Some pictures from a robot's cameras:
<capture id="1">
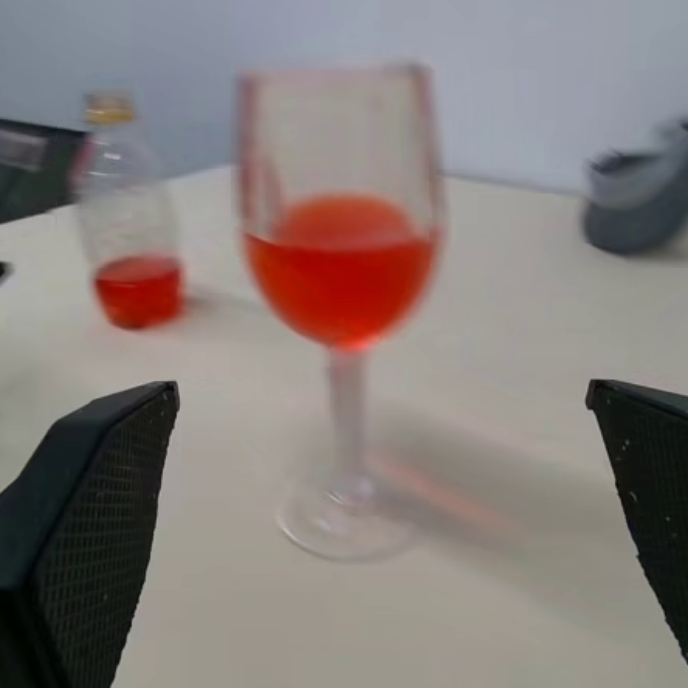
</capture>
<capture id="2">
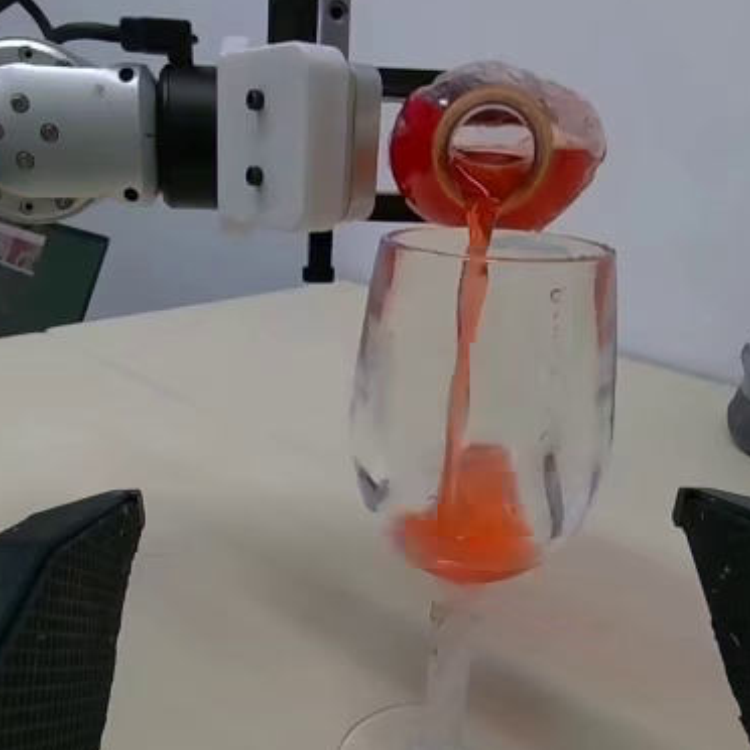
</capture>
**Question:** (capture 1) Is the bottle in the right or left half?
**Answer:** left

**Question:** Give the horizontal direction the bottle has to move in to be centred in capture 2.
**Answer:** left

